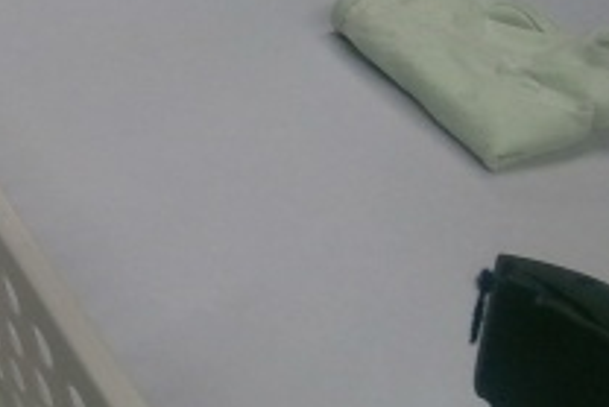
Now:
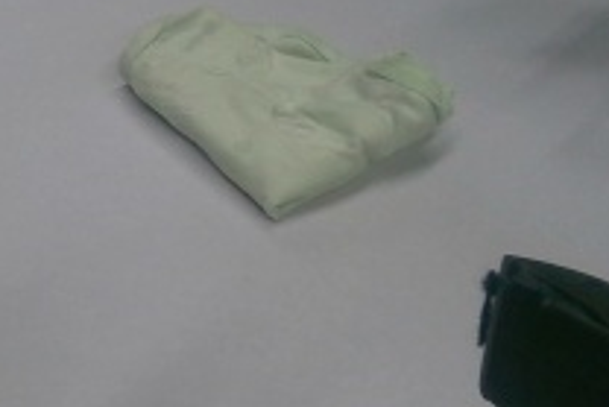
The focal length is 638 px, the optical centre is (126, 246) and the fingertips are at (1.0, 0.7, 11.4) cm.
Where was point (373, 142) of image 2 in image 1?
[605, 107]
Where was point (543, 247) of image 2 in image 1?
out of view
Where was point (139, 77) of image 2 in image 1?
[356, 23]
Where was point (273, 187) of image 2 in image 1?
[498, 138]
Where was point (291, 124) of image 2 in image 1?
[515, 82]
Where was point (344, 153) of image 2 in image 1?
[574, 115]
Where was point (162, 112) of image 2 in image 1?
[375, 60]
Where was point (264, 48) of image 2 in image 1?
[478, 12]
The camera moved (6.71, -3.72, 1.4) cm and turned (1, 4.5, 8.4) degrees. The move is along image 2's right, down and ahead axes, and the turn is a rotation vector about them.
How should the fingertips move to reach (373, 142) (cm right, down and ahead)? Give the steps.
Same point in image 1: (605, 107)
Lens distortion: small
Without the rotation = (605, 107) rotated by (-1, -4.5, -8.4) degrees = (507, 64)
Disparity in x = 507 - 373 = 134 px
Pixels from centre = 507 - 126 = 381 px
Depth = (focal length * move right - pixels from centre * move ahead) / disparity = (638 * 6.71 - 381 * 1.4) / 134 = (4280.98 - 533.4) / 134 = 3747.58 / 134 = 28.0 cm
Right of the camera = (x - centre x) * depth / focal length = (373 - 126) * 28.0 / 638 = 10.8 cm
Down from the camera = (y - centre y) * depth / focal length = (142 - 246) * 28.0 / 638 = -4.6 cm
Offset = (right, down, depth) - fingertips = (10.8, -4.6, 28.0) - (1.0, 0.7, 11.4) = (9.8, -5.3, 16.6) cm
Between the fingers? no
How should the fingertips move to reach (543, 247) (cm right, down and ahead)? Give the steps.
Same point in image 1: out of view, so can't triangulate
Depth by eye ≈ 25.9 cm
Right of the camera ≈ 17.1 cm
Down from the camera ≈ 0.0 cm
Offset = (right, down, depth) - fingertips = (17.1, 0.0, 25.9) - (1.0, 0.7, 11.4) = (16.1, -0.7, 14.5) cm
Between the fingers? no
